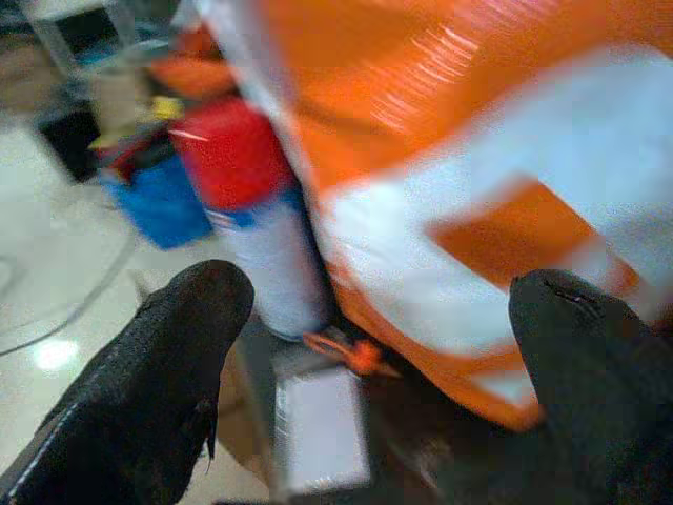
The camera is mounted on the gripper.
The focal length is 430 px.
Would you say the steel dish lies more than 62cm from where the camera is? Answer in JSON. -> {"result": null}
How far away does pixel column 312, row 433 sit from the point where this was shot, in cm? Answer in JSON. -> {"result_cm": 30.9}
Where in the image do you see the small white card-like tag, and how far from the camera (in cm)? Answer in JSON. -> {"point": [321, 430], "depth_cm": 30.8}
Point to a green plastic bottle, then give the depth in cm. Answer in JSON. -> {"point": null, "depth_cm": null}
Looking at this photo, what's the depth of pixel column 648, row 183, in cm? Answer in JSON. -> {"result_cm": 18.0}
